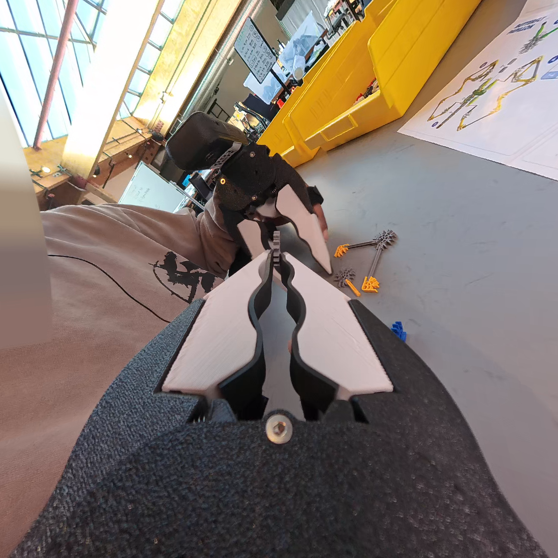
What's nearer the camera in this picture, point (81, 6) or point (192, 201)?
=> point (192, 201)
how far away is point (313, 32) from the camera in this shot
(Unit: m)
=> 2.14
which one closer to camera, point (19, 87) or point (141, 198)?
=> point (141, 198)
Depth reading at point (177, 257)? (Unit: m)
=> 0.39
